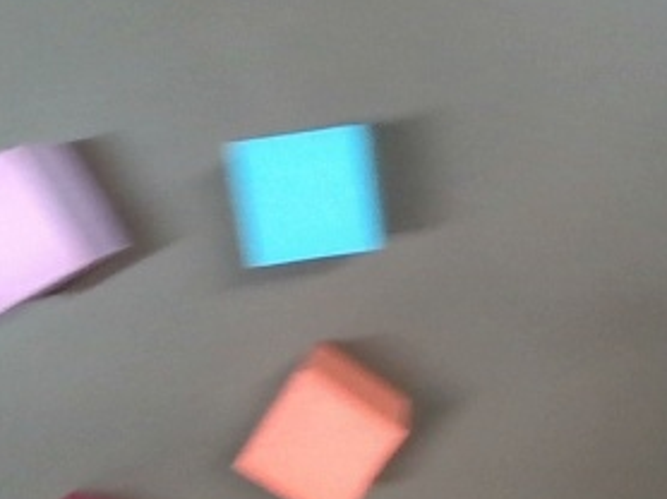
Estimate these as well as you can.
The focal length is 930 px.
For a two-finger grasp, how wide is the light blue block at column 305, row 195?
6.8 centimeters.
How wide is the orange block at column 337, row 418, so I know how far to open the claw?
6.2 centimeters.
